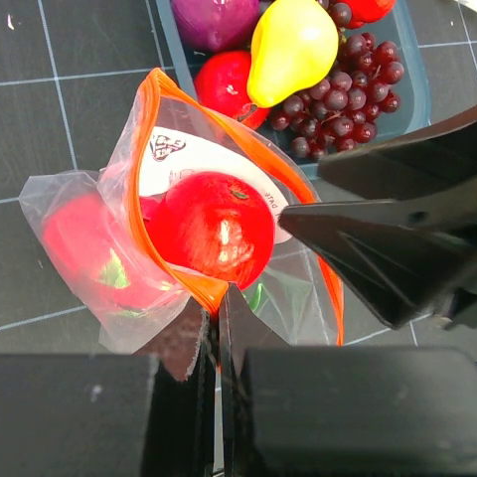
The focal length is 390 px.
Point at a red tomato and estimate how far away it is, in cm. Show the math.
Pixel: (211, 228)
Edges: (160, 204), (272, 246)
Apparent span = √((272 - 160)² + (246 - 204)²) = 120 px
True span ≈ 7.2 cm
Distance from the camera = focal length · true span / apparent span = 390 · 7.2 / 120 = 23.4 cm
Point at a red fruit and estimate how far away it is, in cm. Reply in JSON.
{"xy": [222, 79], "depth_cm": 33.7}
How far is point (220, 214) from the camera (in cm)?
22.0
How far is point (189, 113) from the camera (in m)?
0.181
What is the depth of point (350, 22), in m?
0.381
